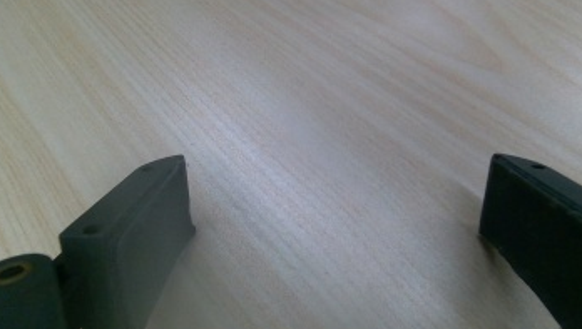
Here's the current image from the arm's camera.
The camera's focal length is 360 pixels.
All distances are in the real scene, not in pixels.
distance from point column 61, row 72 to point column 224, row 258 is roughly 9.0 centimetres
Point column 61, row 72 is at a depth of 12.8 centimetres.
The distance from the camera to point column 452, row 22 is 13.2 centimetres.
Relative to the camera, point column 529, row 121 sits at a depth of 11.2 centimetres.
Point column 15, row 60 is at a depth of 13.1 centimetres.
From the lens, point column 224, row 258 is about 9.8 centimetres away.
Seen from the camera, point column 335, row 174 lies at a depth of 10.7 centimetres.
Point column 209, row 52 sits 13.0 centimetres from the camera.
